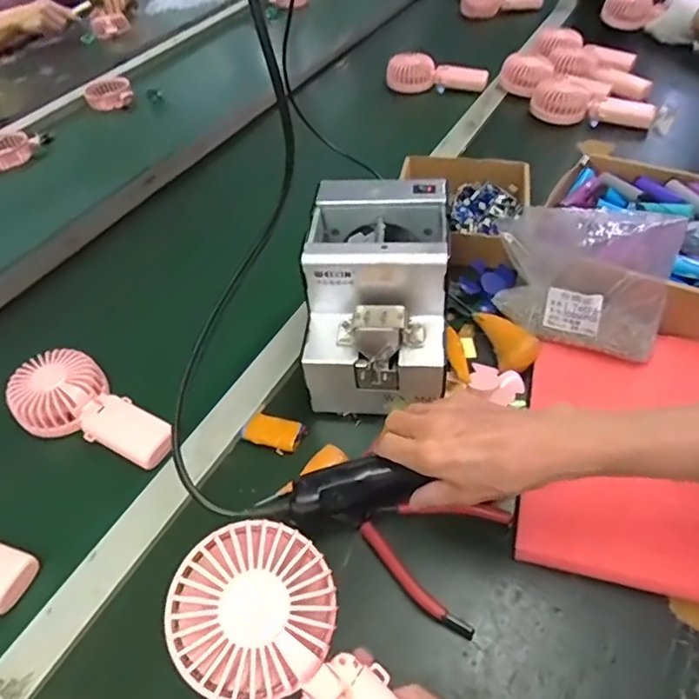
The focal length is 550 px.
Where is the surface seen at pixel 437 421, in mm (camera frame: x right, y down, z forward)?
(66, 54, 408)

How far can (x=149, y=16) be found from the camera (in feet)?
4.56

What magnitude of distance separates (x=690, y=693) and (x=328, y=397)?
0.34 m

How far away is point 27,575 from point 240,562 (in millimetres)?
265

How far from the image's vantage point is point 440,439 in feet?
1.28

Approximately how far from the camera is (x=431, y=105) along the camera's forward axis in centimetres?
99.5

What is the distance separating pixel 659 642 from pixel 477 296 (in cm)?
34.2

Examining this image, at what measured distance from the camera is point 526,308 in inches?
21.68

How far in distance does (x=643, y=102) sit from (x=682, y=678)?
78.2 centimetres

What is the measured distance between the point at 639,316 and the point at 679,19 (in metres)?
0.76

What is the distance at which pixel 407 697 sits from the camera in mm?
287

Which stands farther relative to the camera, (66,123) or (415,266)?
(66,123)

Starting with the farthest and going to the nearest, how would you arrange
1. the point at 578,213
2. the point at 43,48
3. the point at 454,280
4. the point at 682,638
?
the point at 43,48, the point at 454,280, the point at 578,213, the point at 682,638

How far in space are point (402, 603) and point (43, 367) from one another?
15.86 inches

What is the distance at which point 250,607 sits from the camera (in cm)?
27.1

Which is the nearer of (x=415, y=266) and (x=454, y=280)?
(x=415, y=266)

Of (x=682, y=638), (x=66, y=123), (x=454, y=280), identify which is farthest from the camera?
(x=66, y=123)

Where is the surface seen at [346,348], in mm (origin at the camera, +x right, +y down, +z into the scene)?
(-3, -1, 476)

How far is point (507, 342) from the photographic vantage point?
1.801ft

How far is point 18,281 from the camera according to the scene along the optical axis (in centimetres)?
70.6

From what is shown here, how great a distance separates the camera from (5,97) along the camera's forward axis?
3.543 feet

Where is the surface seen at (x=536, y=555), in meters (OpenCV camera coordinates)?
(0.141, 0.155, 0.410)

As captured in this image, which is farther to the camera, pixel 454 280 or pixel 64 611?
pixel 454 280
